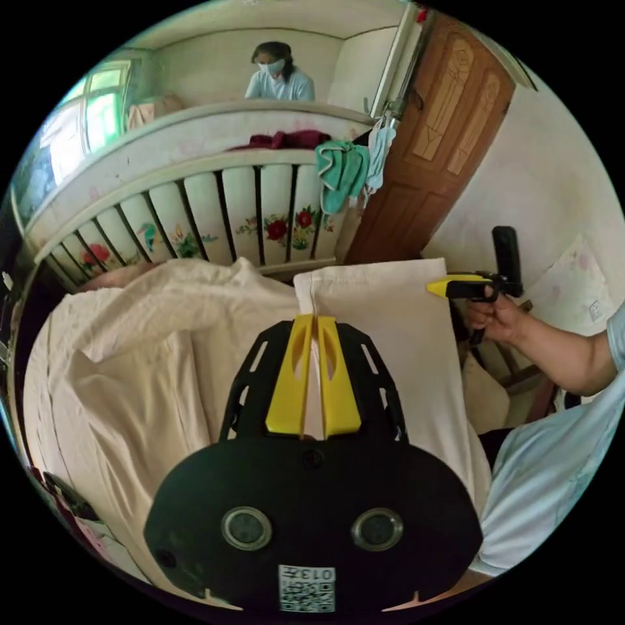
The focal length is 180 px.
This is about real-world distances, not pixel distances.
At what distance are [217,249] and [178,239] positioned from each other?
18.0 cm

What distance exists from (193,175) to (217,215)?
0.608ft

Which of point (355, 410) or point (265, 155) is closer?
point (355, 410)

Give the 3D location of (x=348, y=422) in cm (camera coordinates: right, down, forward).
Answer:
(1.3, 4.0, 6.2)

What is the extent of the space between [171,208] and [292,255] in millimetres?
575

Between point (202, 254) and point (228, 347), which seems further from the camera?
point (202, 254)

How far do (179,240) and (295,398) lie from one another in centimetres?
82.7

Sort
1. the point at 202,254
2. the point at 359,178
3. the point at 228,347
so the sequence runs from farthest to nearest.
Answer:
the point at 202,254
the point at 359,178
the point at 228,347

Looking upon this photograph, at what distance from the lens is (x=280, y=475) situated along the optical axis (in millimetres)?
41

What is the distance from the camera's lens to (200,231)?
60.0cm

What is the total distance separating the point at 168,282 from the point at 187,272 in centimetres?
7.0

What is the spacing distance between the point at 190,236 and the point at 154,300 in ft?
1.12

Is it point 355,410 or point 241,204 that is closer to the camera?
point 355,410

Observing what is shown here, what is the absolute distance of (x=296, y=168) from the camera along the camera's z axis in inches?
20.29

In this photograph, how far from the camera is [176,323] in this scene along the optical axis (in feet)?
1.24

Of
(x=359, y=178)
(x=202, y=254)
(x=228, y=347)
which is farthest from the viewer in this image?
(x=202, y=254)

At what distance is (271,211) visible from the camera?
63.2cm

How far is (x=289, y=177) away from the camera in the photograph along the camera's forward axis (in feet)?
1.74

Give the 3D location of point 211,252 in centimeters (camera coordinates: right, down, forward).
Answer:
(-45.6, -28.2, 70.6)

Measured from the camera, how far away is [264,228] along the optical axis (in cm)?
68.8

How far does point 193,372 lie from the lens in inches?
13.13

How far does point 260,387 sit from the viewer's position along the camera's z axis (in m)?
0.07

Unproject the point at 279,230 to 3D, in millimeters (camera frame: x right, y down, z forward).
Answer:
(-150, -362, 721)
